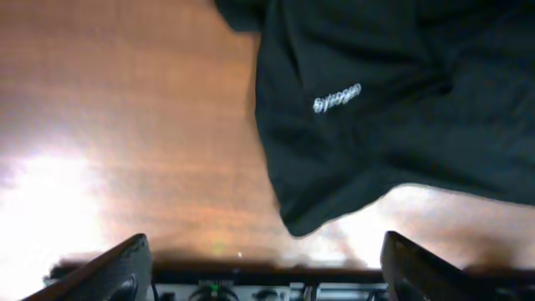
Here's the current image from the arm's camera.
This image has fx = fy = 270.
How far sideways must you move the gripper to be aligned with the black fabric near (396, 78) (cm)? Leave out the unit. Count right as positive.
13.3

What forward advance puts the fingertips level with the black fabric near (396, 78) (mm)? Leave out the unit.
214

